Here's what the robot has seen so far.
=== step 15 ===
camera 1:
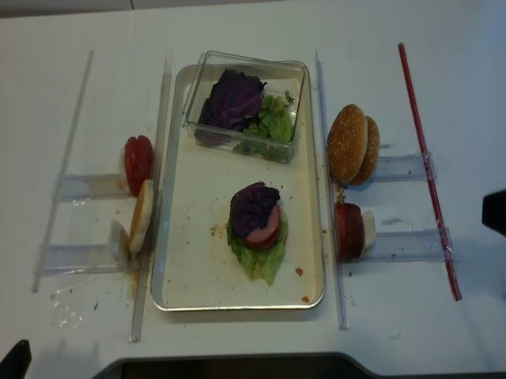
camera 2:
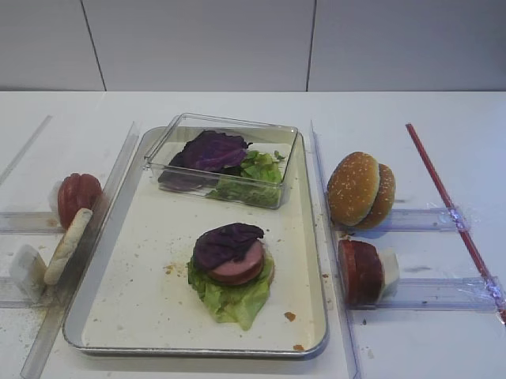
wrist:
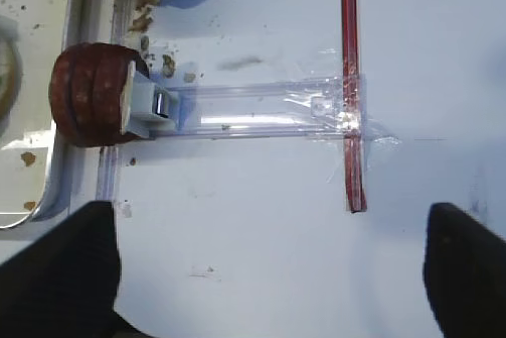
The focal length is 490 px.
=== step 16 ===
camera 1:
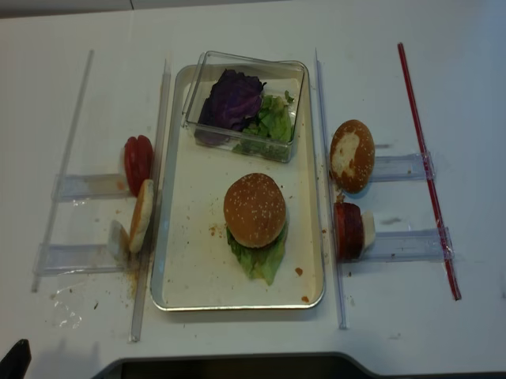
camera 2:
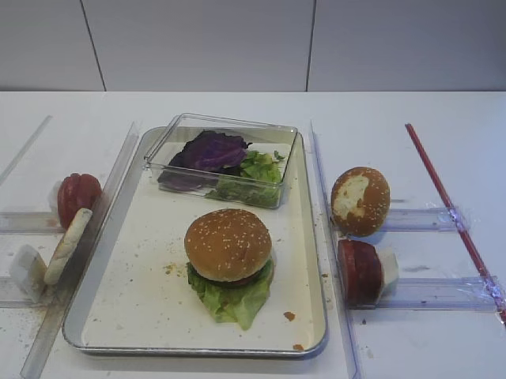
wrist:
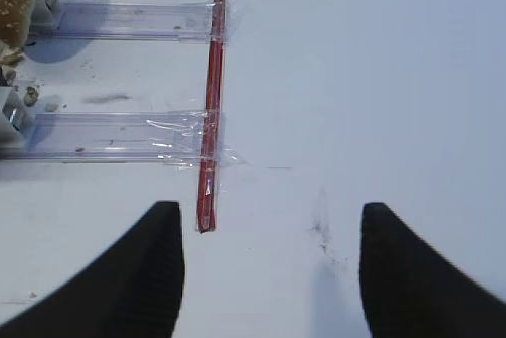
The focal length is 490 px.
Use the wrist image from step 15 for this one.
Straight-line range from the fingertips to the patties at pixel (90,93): 20 cm.
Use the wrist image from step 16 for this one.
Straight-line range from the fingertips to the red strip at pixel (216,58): 27 cm.
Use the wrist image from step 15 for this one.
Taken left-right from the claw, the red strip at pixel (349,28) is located 5 cm to the right.
